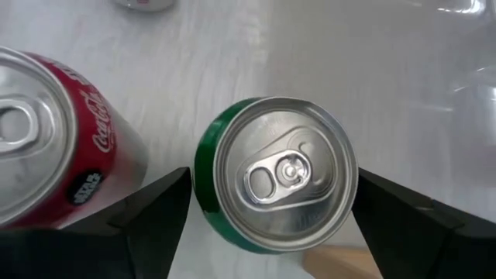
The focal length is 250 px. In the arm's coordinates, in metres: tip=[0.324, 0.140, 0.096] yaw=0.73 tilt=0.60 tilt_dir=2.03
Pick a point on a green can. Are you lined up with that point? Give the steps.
Green can: pixel (276, 174)
Where the gripper would land, going straight down: (271, 182)
Offset right in the picture ~ -0.004 m
Offset up in the picture ~ 0.001 m
Picture right, in the arm's axes = (cos(yaw), sin(yaw)) = (cos(0.73), sin(0.73)) = (0.745, 0.667)
Picture up, in the arm's axes = (-sin(yaw), cos(yaw)) = (-0.667, 0.745)
Move = offset right * picture right + offset up * picture up = -0.004 * (0.745, 0.667) + 0.001 * (-0.667, 0.745) = (-0.004, -0.002) m
New position = tip + move = (0.324, 0.140) + (-0.004, -0.002) = (0.320, 0.138) m
Distance to move = sqrt((-0.004)**2 + (-0.002)**2) = 0.004 m
Lined up (within 0.02 m)? 0.004 < 0.02, so yes
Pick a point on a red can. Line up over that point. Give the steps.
Red can: pixel (46, 139)
Where the gripper would land, going straight down: (271, 182)
Offset right in the picture ~ -0.076 m
Offset up in the picture ~ 0.009 m
Picture right, in the arm's axes = (cos(yaw), sin(yaw)) = (cos(0.73), sin(0.73)) = (0.745, 0.667)
Picture up, in the arm's axes = (-sin(yaw), cos(yaw)) = (-0.667, 0.745)
Move = offset right * picture right + offset up * picture up = -0.076 * (0.745, 0.667) + 0.009 * (-0.667, 0.745) = (-0.063, -0.044) m
New position = tip + move = (0.324, 0.140) + (-0.063, -0.044) = (0.261, 0.096) m
Distance to move = sqrt((-0.063)**2 + (-0.044)**2) = 0.077 m
Already lined up (within 0.02 m)? 0.077 >= 0.02, so no
